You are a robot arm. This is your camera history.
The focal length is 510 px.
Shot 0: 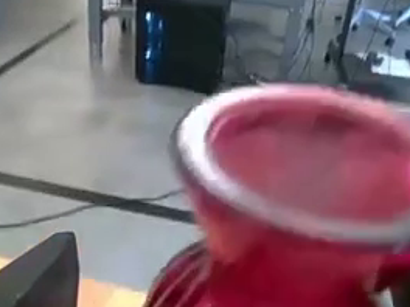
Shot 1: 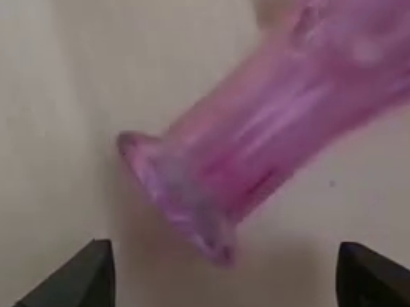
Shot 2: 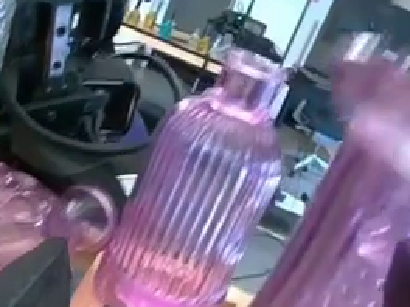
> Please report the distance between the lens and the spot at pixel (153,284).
It's 0.22 m away.
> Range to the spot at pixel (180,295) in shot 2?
Estimated at 0.22 m.
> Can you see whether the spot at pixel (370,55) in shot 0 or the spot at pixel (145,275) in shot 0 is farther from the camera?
I'd go with the spot at pixel (370,55) in shot 0.
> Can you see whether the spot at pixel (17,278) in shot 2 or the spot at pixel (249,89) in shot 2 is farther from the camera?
The spot at pixel (249,89) in shot 2 is deeper.
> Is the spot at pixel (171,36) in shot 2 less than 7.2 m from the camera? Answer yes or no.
Yes
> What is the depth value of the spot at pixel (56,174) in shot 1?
Approximately 0.12 m.
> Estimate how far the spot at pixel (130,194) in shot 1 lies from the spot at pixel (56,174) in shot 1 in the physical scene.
It comes to 0.02 m.
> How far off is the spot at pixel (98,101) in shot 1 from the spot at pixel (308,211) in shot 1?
roughly 0.06 m
